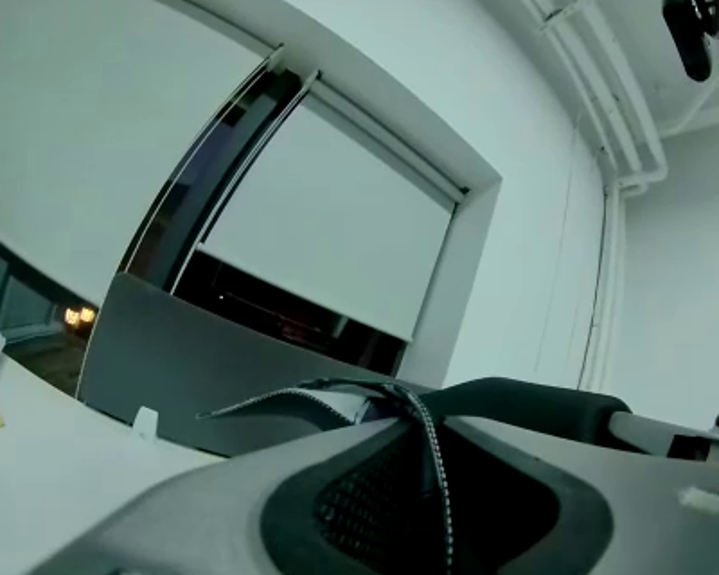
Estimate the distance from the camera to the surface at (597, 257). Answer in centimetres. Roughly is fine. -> approx. 126 cm
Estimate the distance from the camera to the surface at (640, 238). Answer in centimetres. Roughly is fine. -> approx. 125 cm
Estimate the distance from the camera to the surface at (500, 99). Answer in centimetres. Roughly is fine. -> approx. 88 cm
